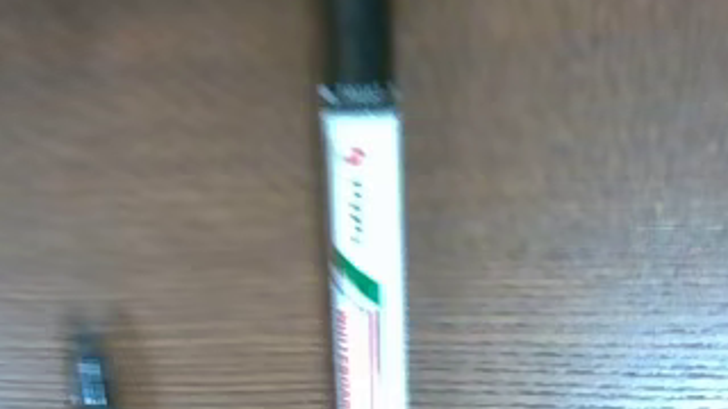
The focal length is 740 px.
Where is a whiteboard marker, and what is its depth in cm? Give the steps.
Pixel: (360, 114)
Edges: (328, 214), (400, 211)
Span in the image = √((400 − 328)² + (214 − 211)²) = 72 px
True span ≈ 1.5 cm
Distance = focal length × true span ÷ span in the image = 740 × 1.5 ÷ 72 = 15.4 cm
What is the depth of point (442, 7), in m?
0.149
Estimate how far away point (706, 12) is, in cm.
14.6
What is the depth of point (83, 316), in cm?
17.9
